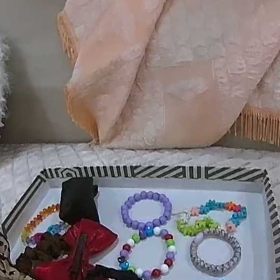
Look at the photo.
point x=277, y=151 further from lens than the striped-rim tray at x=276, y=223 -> yes
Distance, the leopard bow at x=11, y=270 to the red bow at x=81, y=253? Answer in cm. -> About 8.6 cm, straight-line.
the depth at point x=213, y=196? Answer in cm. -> Its depth is about 38.0 cm.
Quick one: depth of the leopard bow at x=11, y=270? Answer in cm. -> Depth: 28.7 cm.
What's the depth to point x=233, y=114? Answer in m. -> It's 0.440 m away.
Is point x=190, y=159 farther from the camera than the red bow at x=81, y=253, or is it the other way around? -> My answer is point x=190, y=159.
